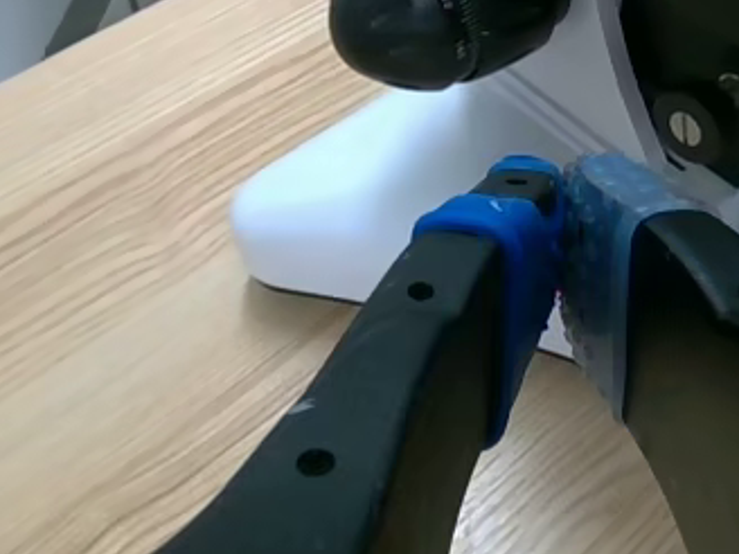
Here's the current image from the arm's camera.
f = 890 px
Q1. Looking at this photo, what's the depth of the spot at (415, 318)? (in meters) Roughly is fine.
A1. 0.09 meters

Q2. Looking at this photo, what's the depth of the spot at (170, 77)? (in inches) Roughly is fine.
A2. 16 inches

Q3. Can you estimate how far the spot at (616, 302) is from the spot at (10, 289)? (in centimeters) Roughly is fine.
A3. 29 centimeters

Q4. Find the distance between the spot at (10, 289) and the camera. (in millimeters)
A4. 355 millimeters

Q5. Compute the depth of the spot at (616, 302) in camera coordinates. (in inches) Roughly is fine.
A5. 4 inches

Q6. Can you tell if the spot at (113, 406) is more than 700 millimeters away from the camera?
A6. no

